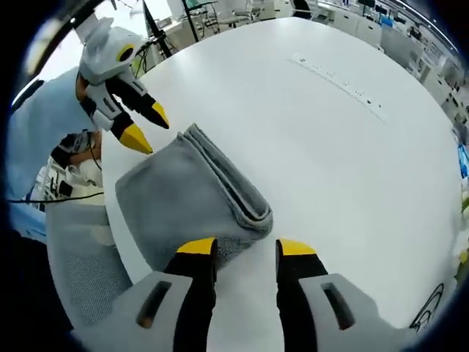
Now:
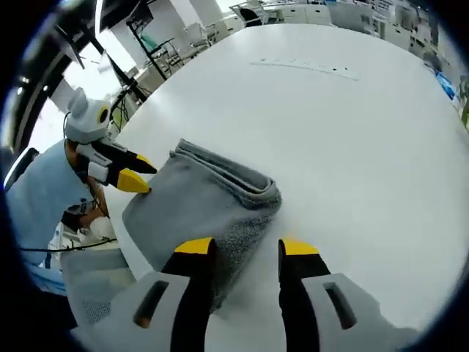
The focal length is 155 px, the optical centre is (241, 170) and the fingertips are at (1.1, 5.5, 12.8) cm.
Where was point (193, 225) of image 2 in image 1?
[187, 223]
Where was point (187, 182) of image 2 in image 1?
[188, 175]
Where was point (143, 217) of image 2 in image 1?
[138, 196]
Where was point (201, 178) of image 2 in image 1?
[203, 176]
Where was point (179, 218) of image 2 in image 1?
[178, 212]
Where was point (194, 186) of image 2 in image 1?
[195, 182]
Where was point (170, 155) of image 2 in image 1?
[177, 137]
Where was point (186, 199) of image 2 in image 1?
[184, 193]
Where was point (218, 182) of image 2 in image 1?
[218, 188]
